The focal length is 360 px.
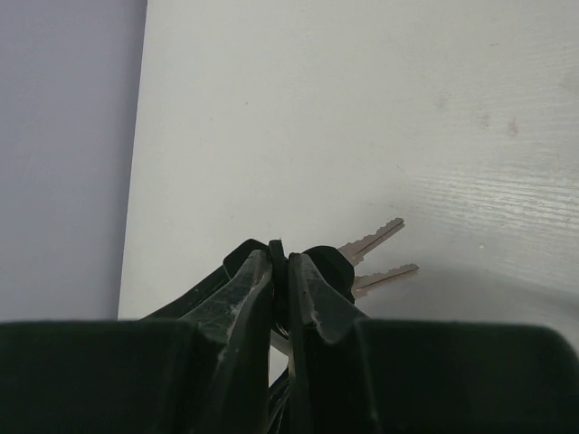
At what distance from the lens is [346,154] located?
0.920 feet

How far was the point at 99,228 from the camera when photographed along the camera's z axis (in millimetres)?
672

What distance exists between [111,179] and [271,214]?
0.464 metres

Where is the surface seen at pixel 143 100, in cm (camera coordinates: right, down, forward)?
(-25.6, -20.2, 62.9)

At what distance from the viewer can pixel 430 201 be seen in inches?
8.96

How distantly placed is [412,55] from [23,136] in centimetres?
61.4

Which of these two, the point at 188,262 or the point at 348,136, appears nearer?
the point at 348,136

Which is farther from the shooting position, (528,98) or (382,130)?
(382,130)

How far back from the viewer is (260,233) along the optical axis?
0.358 m

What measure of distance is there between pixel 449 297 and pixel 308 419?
0.182m

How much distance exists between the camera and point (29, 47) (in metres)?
0.562

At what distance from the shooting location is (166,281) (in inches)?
20.51

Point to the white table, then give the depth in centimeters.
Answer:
(362, 108), 27.1 centimeters

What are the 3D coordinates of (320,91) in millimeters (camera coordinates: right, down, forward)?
(29, -105, 305)

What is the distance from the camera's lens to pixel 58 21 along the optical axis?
0.582m

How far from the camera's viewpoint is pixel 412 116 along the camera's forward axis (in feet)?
0.787

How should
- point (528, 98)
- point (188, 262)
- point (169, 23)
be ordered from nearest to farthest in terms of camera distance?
point (528, 98), point (188, 262), point (169, 23)

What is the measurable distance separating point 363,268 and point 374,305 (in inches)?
1.08
